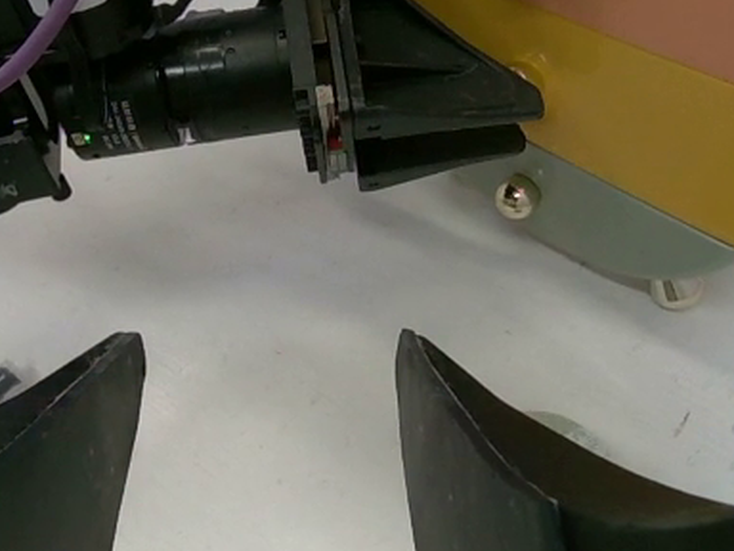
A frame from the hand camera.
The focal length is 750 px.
- measured depth of the surface at (513, 450): 91 mm
- the surface at (43, 243) camera range: 531 mm
- extra depth of the surface at (178, 481) over the surface at (515, 41): 89 mm
- the surface at (612, 416) farther than the surface at (492, 429) by: 288 mm
- range to the surface at (4, 148): 306 mm
